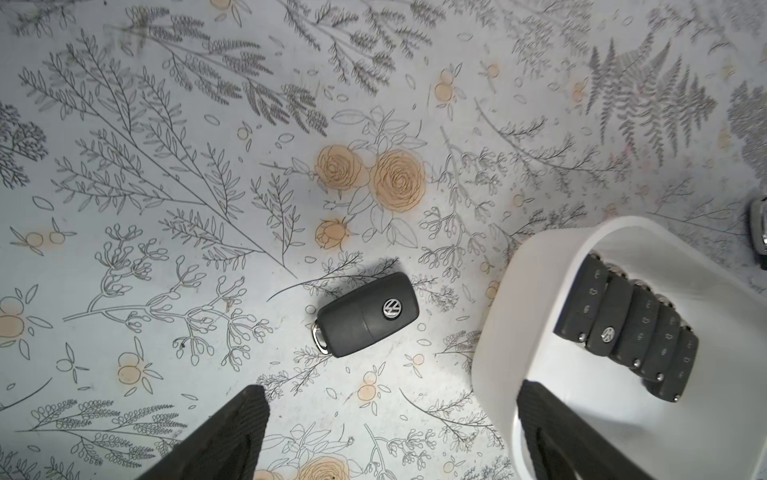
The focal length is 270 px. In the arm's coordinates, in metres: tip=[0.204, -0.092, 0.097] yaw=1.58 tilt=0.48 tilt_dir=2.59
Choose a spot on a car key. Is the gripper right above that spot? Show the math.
Car key: at (376, 309)
Spot straight below the gripper: (356, 320)
Offset right in the image ≈ 0.012 m
Offset up in the image ≈ 0.006 m
Image right, in the arm's axes = (cos(yaw), sin(yaw)) = (cos(1.58), sin(1.58)) = (-0.009, 1.000)
Image up, in the arm's axes = (-sin(yaw), cos(yaw)) = (-1.000, -0.009)
Move = offset right · image right + offset up · image up = 0.012 · (-0.009, 1.000) + 0.006 · (-1.000, -0.009) = (-0.006, 0.012) m
New position = tip + move = (0.204, -0.092) + (-0.006, 0.012) = (0.198, -0.080) m
Distance to move = √((-0.006)² + 0.012²) = 0.013 m
Lined up (within 0.02 m)? 0.013 < 0.02, so yes
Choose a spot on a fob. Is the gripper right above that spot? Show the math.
Fob: at (616, 301)
Spot straight below the gripper: (356, 320)
Offset right in the image ≈ 0.210 m
Offset up in the image ≈ -0.004 m
Image right, in the arm's axes = (cos(yaw), sin(yaw)) = (cos(1.58), sin(1.58)) = (-0.009, 1.000)
Image up, in the arm's axes = (-sin(yaw), cos(yaw)) = (-1.000, -0.009)
Move = offset right · image right + offset up · image up = 0.210 · (-0.009, 1.000) + (-0.004) · (-1.000, -0.009) = (0.002, 0.210) m
New position = tip + move = (0.204, -0.092) + (0.002, 0.210) = (0.206, 0.118) m
Distance to move = √(0.002² + 0.210²) = 0.210 m
Lined up (within 0.02 m)? 0.210 ≥ 0.02, so no
